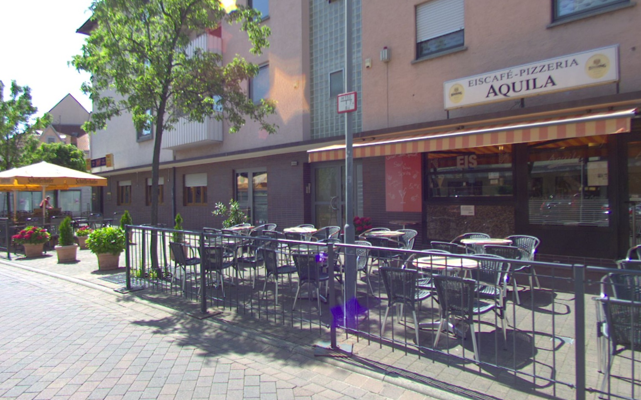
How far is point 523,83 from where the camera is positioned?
8035mm

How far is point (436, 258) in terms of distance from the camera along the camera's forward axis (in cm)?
902

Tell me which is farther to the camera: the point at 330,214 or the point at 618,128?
the point at 330,214

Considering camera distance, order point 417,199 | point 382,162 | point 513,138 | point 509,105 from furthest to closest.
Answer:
point 382,162 → point 417,199 → point 509,105 → point 513,138

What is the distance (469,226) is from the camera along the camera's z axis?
9.42 meters

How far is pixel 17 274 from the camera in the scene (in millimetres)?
7993

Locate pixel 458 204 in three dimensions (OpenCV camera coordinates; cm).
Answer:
(307, 11, 957)

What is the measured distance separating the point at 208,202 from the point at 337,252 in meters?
8.00

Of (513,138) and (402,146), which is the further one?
(402,146)

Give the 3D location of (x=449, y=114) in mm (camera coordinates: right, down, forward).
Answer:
(2924, -1904, 9680)

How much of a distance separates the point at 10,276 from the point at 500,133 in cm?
931

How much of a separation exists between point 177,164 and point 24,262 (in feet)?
28.0

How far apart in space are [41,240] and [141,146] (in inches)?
428

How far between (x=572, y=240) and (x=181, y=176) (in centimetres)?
1461

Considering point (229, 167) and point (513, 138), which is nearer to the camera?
point (513, 138)

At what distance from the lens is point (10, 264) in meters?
9.10

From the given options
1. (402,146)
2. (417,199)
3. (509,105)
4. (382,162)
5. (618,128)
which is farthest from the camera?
(382,162)

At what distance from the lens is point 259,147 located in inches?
508

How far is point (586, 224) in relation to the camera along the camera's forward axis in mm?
7974

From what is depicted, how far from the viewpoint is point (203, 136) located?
15.2 meters

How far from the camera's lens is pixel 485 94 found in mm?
8482

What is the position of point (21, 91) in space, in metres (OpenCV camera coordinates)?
(-15.35, -5.43, 19.99)

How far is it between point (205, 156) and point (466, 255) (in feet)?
31.9
